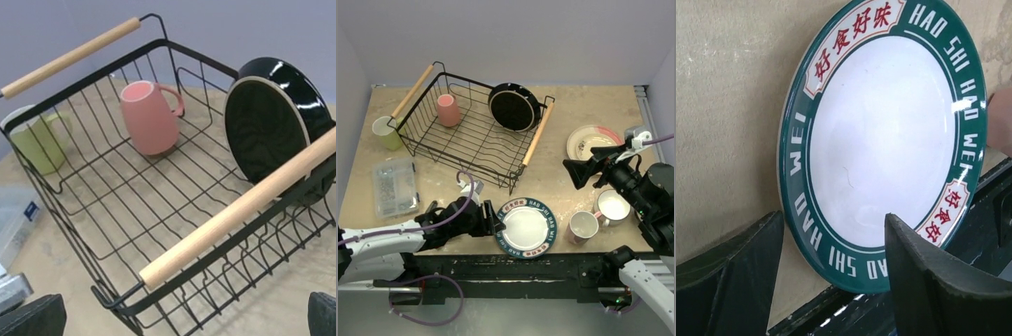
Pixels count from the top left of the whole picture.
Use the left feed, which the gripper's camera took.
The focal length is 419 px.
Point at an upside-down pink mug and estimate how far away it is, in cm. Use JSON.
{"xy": [148, 116], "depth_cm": 66.2}
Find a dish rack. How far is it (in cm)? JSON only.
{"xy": [198, 180], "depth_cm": 67.0}
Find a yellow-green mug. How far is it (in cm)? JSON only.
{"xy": [39, 142], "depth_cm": 72.7}
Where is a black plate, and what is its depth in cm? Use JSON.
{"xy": [270, 116], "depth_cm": 50.9}
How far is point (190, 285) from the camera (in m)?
0.54
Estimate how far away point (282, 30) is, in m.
0.70
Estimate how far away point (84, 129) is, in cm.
86.7
